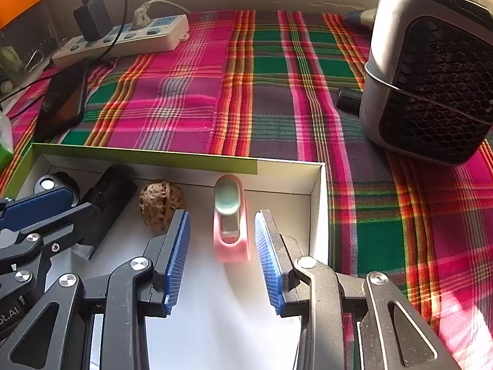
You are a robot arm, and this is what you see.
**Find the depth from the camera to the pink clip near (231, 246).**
I'd estimate 119 mm.

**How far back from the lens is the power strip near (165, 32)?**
286 mm or so.

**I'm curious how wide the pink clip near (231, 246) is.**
roughly 17 mm

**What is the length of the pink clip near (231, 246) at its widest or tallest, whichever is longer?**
It's 50 mm long.

